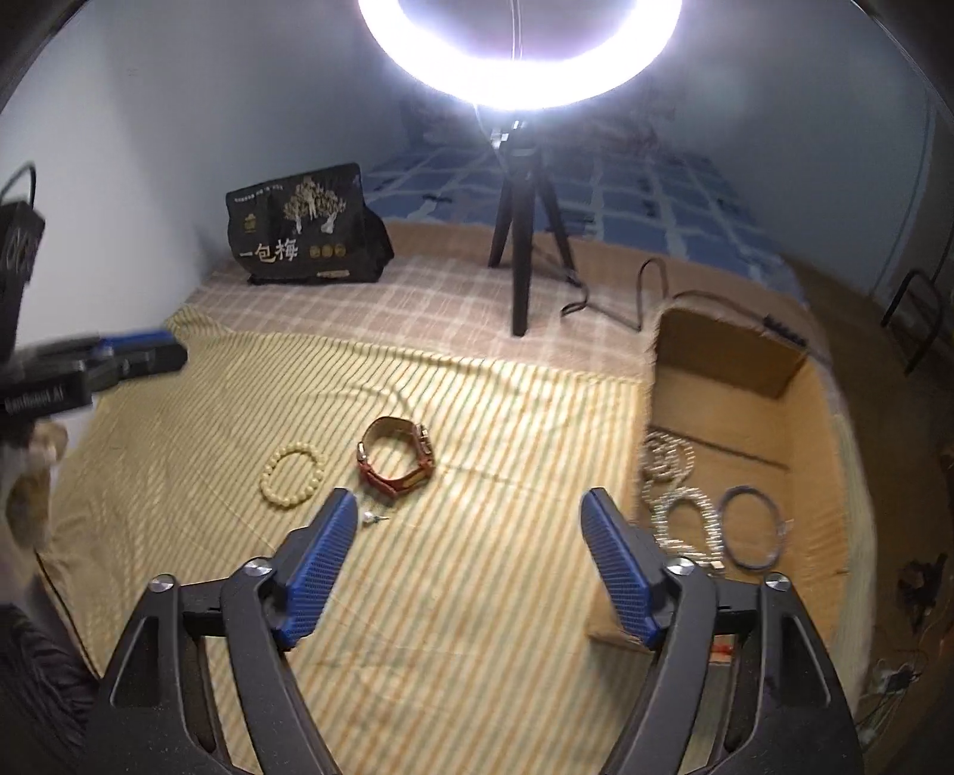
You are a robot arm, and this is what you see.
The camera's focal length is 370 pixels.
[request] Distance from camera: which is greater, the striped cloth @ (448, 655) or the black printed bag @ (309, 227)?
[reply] the black printed bag
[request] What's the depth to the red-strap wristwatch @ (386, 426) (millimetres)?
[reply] around 286mm
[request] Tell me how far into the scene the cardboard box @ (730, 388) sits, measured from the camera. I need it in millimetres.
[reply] around 282mm
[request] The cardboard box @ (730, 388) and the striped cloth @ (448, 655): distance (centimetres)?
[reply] around 32.3cm
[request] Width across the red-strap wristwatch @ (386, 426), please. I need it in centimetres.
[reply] around 5.6cm
